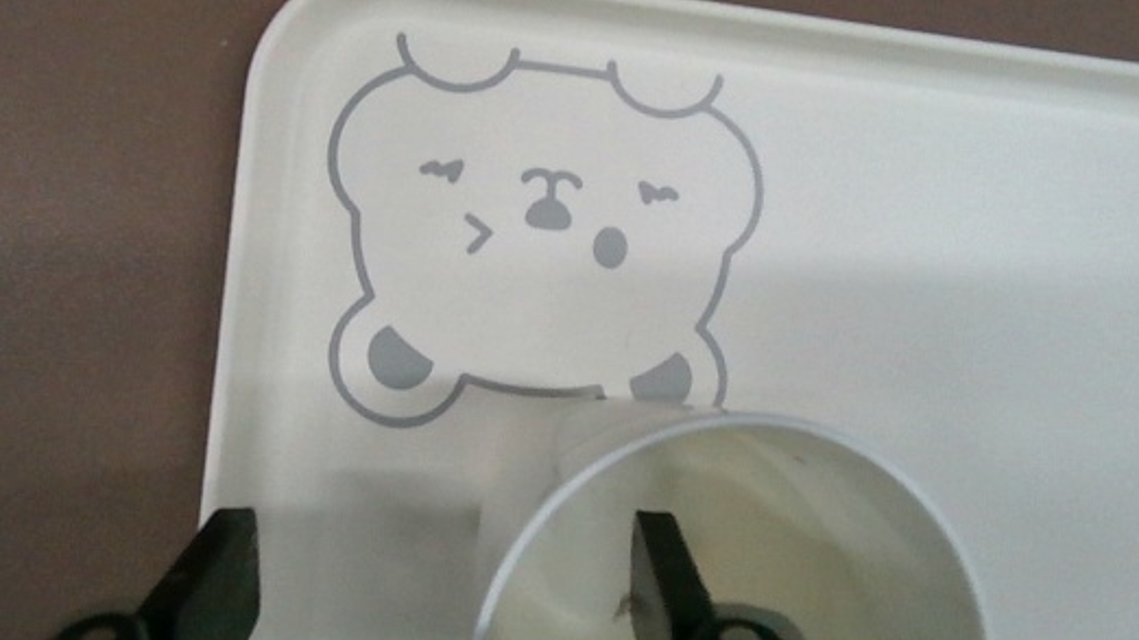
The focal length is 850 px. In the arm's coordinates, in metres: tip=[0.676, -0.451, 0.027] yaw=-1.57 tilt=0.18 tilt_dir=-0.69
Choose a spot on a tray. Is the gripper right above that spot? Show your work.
Tray: at (524, 191)
Where the gripper would land: (442, 574)
Error right in the image ≈ 0.021 m
Error up in the image ≈ 0.079 m
Image right, in the arm's axes = (cos(yaw), sin(yaw)) = (cos(-1.57), sin(-1.57)) = (0.001, -1.000)
Image up, in the arm's axes = (-sin(yaw), cos(yaw)) = (1.000, 0.001)
Move = error right × image right + error up × image up = 0.021 × (0.001, -1.000) + 0.079 × (1.000, 0.001) = (0.079, -0.021) m
Target = tip + move = (0.676, -0.451) + (0.079, -0.021) = (0.755, -0.472) m
Distance to move = √(0.079² + (-0.021)²) = 0.082 m
Lined up (within 0.02 m)? 0.082 ≥ 0.02, so no
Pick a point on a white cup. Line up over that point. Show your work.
White cup: at (806, 529)
Where the gripper would land: (442, 574)
Error right in the image ≈ 0.078 m
Error up in the image ≈ 0.003 m
Image right, in the arm's axes = (cos(yaw), sin(yaw)) = (cos(-1.57), sin(-1.57)) = (0.001, -1.000)
Image up, in the arm's axes = (-sin(yaw), cos(yaw)) = (1.000, 0.001)
Move = error right × image right + error up × image up = 0.078 × (0.001, -1.000) + 0.003 × (1.000, 0.001) = (0.003, -0.078) m
Target = tip + move = (0.676, -0.451) + (0.003, -0.078) = (0.679, -0.529) m
Distance to move = √(0.003² + (-0.078)²) = 0.078 m
Lined up before moving (within 0.02 m)? 0.078 ≥ 0.02, so no
